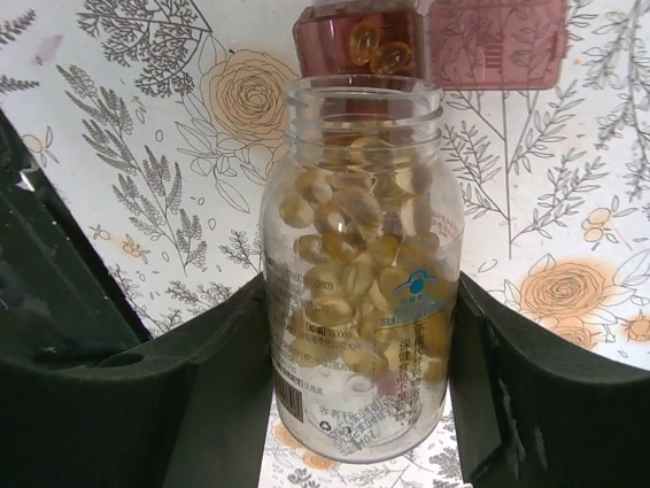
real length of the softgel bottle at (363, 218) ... 9.5 centimetres
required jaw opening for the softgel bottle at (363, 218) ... 4.8 centimetres
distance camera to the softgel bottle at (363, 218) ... 9.5 centimetres
